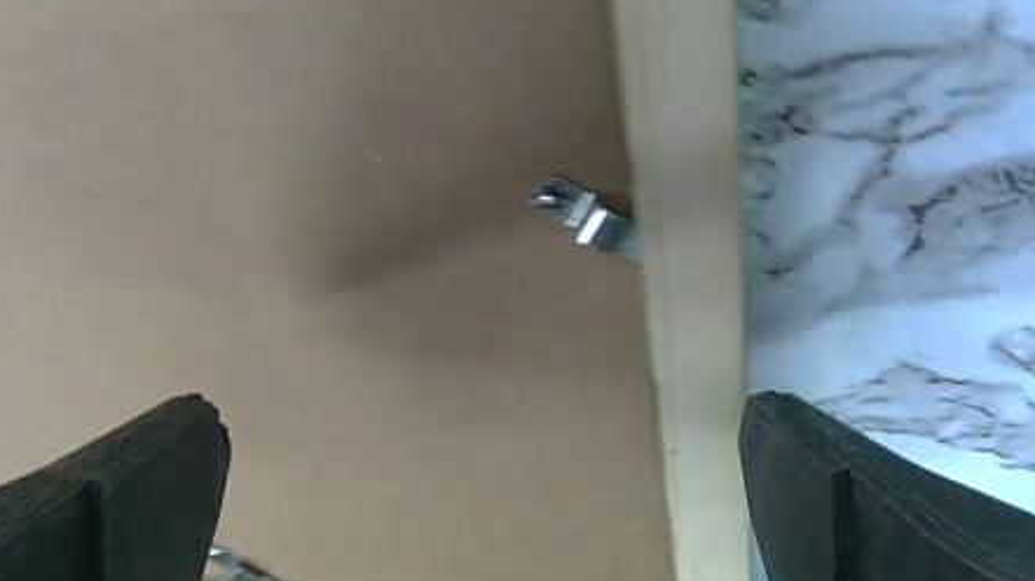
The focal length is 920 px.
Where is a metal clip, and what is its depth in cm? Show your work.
Position in the image: (602, 223)
Opposite edges: (533, 191), (641, 243)
Size in pixels = √((641 - 533)² + (243 - 191)²) = 120 px
Real size ≈ 1.9 cm
Distance from the camera = focal length × real size / size in pixels = 920 × 1.9 / 120 = 14.6 cm
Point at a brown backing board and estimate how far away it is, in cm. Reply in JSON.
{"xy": [181, 48], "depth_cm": 14.4}
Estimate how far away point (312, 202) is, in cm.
15.7
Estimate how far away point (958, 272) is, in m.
0.153
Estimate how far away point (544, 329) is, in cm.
16.4
